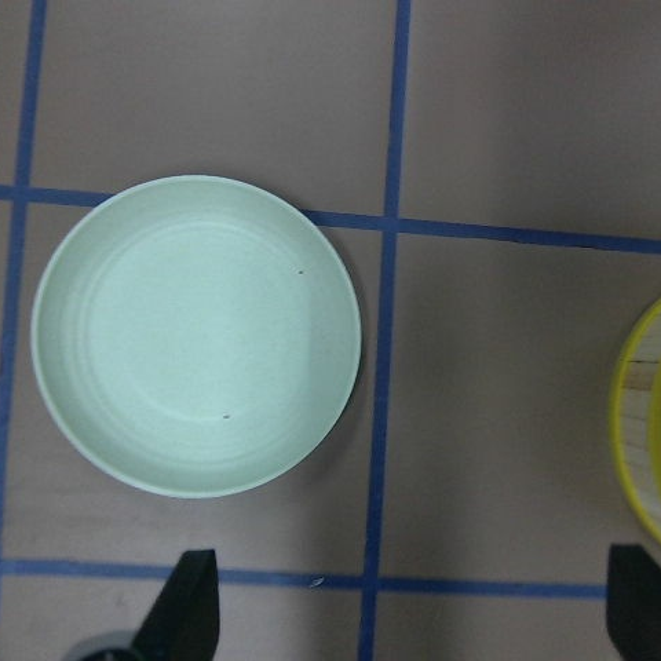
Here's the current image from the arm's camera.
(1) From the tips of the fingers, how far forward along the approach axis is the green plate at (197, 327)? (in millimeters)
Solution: 260 mm
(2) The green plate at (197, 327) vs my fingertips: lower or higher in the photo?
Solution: higher
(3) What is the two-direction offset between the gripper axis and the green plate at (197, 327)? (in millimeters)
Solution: 118 mm to the left / 34 mm up
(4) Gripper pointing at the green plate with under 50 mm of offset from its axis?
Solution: nope
